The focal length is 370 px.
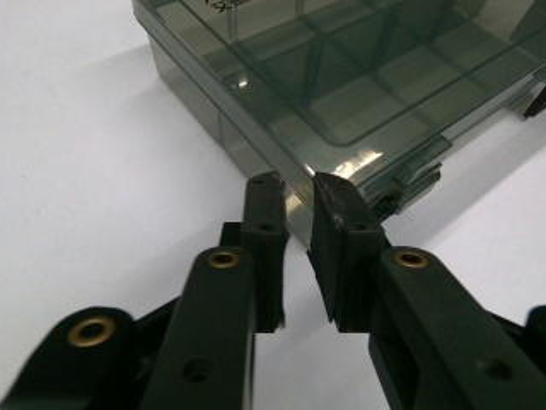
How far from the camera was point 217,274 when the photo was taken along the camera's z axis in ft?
0.227

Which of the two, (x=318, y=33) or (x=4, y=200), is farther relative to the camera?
(x=318, y=33)

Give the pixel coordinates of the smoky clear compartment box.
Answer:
(389, 77)

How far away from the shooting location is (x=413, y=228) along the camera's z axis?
0.513 ft

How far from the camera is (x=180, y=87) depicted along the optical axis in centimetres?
17.5

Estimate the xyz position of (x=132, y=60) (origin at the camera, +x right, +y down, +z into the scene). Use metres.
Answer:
(-0.075, -0.077, 0.198)

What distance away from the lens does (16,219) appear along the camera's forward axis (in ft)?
0.478

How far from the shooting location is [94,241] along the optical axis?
143mm

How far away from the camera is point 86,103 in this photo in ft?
0.590

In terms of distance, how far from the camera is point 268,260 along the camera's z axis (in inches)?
3.09

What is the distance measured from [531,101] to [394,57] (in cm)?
7.6

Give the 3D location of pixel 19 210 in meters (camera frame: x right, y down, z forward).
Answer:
(-0.102, 0.002, 0.148)

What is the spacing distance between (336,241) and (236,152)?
8.8cm

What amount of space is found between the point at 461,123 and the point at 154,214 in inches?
4.81

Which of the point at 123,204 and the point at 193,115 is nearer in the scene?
the point at 123,204

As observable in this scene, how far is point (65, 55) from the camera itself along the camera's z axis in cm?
19.6

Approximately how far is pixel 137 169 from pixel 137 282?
5.2 cm

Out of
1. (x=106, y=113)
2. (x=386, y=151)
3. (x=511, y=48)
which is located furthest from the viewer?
(x=106, y=113)
